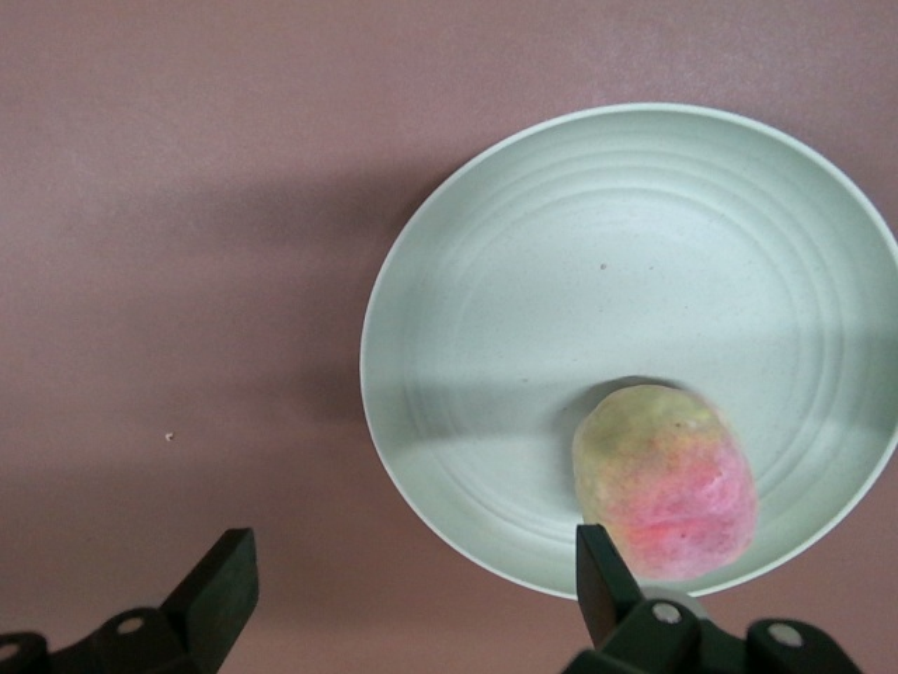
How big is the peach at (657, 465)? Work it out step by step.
True size ~ 7.7 cm
Edge pixels: (633, 387), (693, 577)
Size in the image = sqrt((693 - 633)**2 + (577 - 387)**2) = 199 px
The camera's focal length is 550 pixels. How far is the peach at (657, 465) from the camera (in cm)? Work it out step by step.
Depth = focal length * true size / size in the image = 550 * 7.7 / 199 = 21.3 cm
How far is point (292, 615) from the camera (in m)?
0.327
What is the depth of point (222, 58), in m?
0.231
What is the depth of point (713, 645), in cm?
10.0
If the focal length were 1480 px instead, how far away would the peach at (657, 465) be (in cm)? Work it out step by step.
Depth = focal length * true size / size in the image = 1480 * 7.7 / 199 = 57.3 cm
